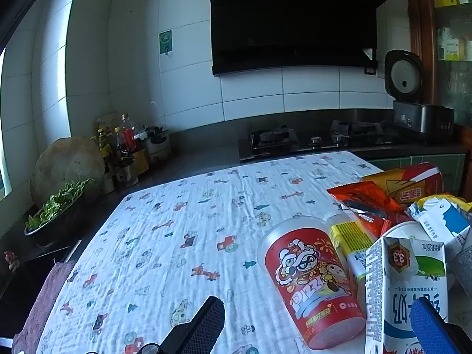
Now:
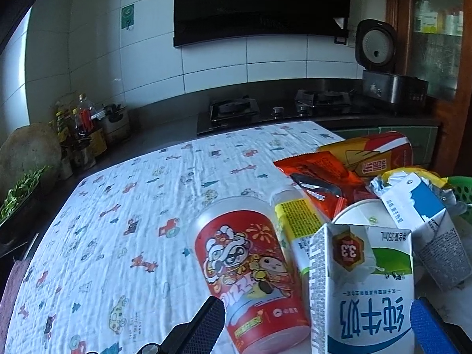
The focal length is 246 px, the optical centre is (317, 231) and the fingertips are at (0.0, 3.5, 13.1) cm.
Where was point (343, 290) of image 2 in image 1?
[395, 286]
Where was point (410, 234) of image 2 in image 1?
[443, 246]
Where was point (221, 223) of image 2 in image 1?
[292, 237]
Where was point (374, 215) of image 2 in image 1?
[413, 234]
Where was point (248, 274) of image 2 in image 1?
[318, 277]
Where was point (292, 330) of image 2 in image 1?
[352, 321]
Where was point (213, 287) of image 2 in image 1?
[287, 288]
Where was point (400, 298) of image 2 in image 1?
[437, 294]
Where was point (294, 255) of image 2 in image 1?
[350, 265]
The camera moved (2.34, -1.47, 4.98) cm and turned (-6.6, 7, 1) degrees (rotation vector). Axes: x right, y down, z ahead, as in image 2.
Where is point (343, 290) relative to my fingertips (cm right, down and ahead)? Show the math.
In image 1: (395, 286)
Lens distortion: small
Without the rotation = (395, 286) rotated by (6.6, -7, -1) degrees = (363, 255)
Disparity in y = 255 - 290 = -35 px
Pixels from centre = 255 - 231 = 24 px
Depth = (focal length · move down - pixels from centre · move ahead) / disparity = (246 · (-1.47) - 24 · 4.98) / (-35) = (-361.62 - 119.52) / (-35) = -481.14 / (-35) = 13.7 cm
Right of the camera = (x - centre x) · depth / focal length = (343 - 317) · 13.7 / 246 = 1.4 cm
Down from the camera = (y - centre y) · depth / focal length = (290 - 231) · 13.7 / 246 = 3.3 cm
Offset = (right, down, depth) - fingertips = (1.4, 3.3, 13.7) - (0.0, 3.5, 13.1) = (1.4, -0.2, 0.6) cm
Between the fingers? maybe
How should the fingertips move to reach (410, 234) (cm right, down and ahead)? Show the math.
In image 1: (443, 246)
Lens distortion: large, but it has little effect on this depth
Without the rotation = (443, 246) rotated by (6.6, -7, -1) degrees = (407, 216)
Disparity in y = 216 - 234 = -18 px
Pixels from centre = 216 - 231 = -15 px
Depth = (focal length · move down - pixels from centre · move ahead) / disparity = (246 · (-1.47) - (-15) · 4.98) / (-18) = (-361.62 - (-74.7)) / (-18) = -286.92 / (-18) = 15.9 cm
Right of the camera ≈ 6.3 cm
Down from the camera ≈ 0.2 cm
Offset = (right, down, depth) - fingertips = (6.3, 0.2, 15.9) - (0.0, 3.5, 13.1) = (6.3, -3.3, 2.8) cm
Between the fingers? no
